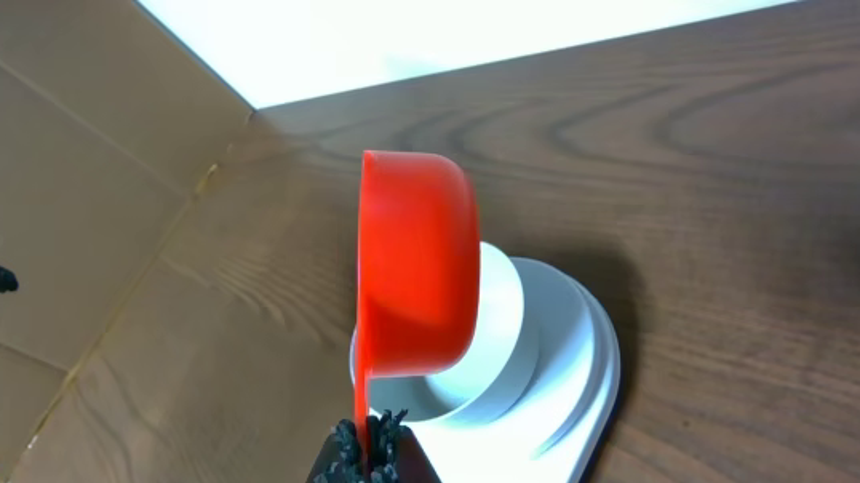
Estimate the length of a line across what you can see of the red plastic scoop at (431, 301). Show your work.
Physical size ≈ 2.4 cm
Endpoints: (358, 300), (476, 303)
Size in the image = √((476 − 358)² + (303 − 300)²) = 118 px
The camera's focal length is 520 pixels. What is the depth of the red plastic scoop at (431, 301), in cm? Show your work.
Depth = focal length × physical size ÷ size in the image = 520 × 2.4 ÷ 118 = 10.6 cm
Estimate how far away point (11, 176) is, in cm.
83.4
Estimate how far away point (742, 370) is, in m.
0.263
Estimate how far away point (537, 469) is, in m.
0.282
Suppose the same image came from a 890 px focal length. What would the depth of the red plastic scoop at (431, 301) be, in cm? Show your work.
Depth = focal length × physical size ÷ size in the image = 890 × 2.4 ÷ 118 = 18.1 cm
